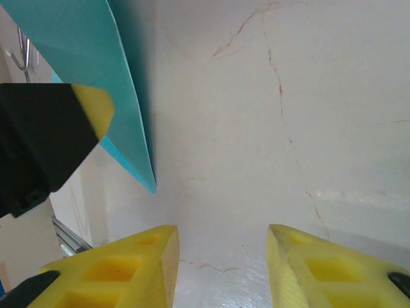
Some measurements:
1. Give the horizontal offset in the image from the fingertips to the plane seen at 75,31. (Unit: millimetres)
Left 96 mm
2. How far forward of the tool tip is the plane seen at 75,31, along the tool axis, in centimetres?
13.3 cm
